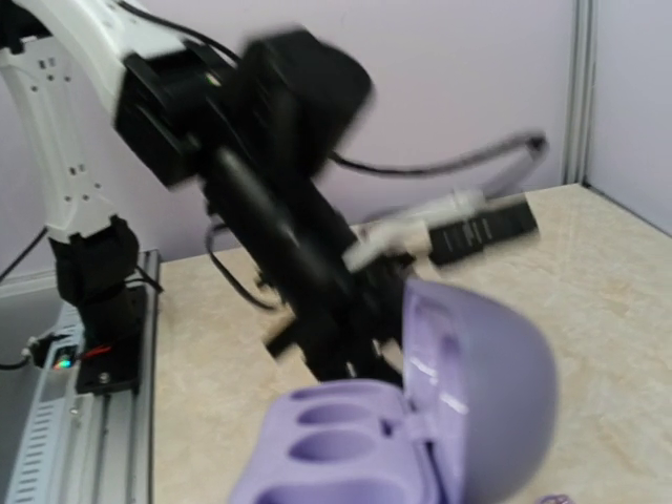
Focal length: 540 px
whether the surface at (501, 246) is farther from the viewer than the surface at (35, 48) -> no
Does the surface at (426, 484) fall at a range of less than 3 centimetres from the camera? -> no
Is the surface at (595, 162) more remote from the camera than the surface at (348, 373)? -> yes
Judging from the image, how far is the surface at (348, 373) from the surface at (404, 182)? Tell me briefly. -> 61.7 centimetres
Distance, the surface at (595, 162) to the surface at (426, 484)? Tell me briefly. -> Roughly 95.7 centimetres.
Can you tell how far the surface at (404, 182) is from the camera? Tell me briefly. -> It's 85.9 centimetres away.
